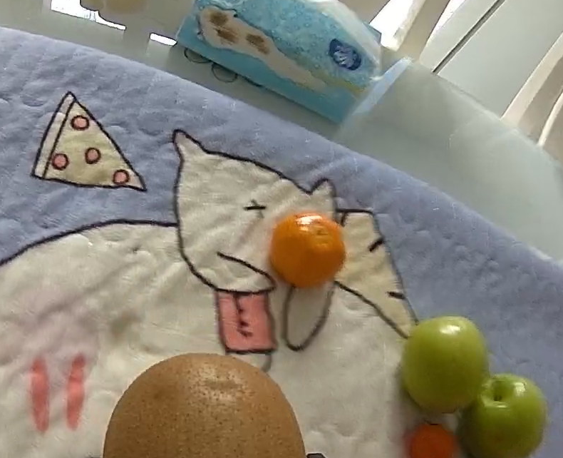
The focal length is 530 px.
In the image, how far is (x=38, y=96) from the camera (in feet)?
0.81

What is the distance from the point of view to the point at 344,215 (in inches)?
11.78

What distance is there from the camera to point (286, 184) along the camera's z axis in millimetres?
289

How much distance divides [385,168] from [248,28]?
0.13m

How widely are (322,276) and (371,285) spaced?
4.3 cm

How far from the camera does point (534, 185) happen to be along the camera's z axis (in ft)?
1.65

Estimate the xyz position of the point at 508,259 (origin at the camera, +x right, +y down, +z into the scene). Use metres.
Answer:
(0.161, 0.015, 0.352)

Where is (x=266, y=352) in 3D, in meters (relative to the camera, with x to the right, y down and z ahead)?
(-0.007, 0.055, 0.235)

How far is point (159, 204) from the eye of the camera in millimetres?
249

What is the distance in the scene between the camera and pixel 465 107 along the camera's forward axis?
509 mm

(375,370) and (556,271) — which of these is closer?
(375,370)

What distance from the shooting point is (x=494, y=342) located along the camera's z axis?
1.033 feet

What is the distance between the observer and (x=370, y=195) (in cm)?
31.4

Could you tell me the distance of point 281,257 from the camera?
0.25m

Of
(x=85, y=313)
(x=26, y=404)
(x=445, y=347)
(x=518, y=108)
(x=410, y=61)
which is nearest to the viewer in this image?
(x=26, y=404)

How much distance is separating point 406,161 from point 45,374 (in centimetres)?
30.9

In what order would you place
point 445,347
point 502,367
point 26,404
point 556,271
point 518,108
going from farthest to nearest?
point 518,108 > point 556,271 > point 502,367 > point 445,347 > point 26,404

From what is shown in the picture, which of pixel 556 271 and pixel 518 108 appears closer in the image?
pixel 556 271

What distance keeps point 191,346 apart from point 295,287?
0.06m

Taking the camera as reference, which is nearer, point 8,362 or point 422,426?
point 8,362

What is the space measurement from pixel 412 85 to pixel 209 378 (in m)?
0.42

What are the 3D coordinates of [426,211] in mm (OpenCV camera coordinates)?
(92, -13, 331)

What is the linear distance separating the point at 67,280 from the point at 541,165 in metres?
0.51
